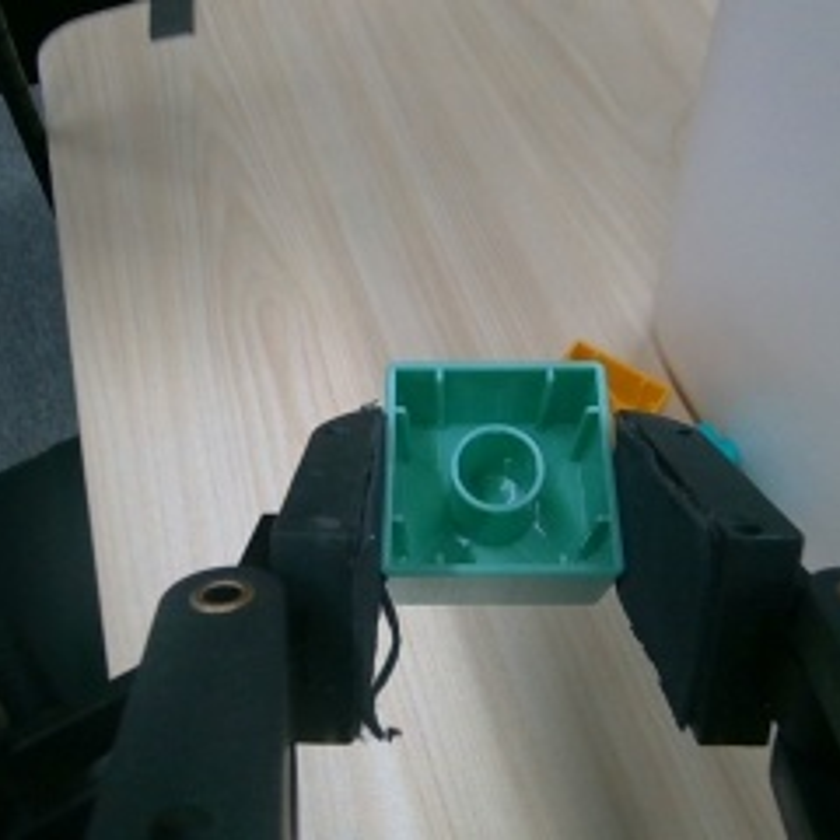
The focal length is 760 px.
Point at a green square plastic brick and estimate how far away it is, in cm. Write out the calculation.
Pixel: (502, 512)
Edge pixels: (502, 365), (502, 603)
Size in pixels = 603 - 365 = 238 px
Real size: about 3.1 cm
Distance from the camera = focal length * real size / size in pixels = 760 * 3.1 / 238 = 9.9 cm
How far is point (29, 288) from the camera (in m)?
1.108
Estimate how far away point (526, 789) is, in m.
0.191
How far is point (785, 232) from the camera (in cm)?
15.0
